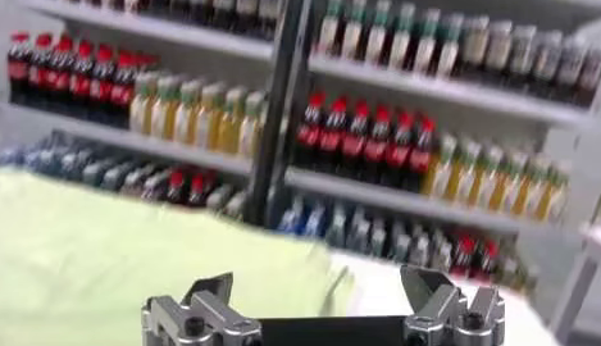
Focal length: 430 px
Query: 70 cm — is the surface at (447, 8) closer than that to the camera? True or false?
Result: False
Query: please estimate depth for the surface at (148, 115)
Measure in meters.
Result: 1.168 m
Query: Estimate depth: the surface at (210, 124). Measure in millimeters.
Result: 1127 mm
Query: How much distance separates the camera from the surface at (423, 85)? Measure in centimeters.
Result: 108.2 cm
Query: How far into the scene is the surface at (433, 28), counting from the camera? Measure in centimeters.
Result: 107.6 cm
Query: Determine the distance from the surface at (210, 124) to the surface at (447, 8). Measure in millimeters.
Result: 744 mm
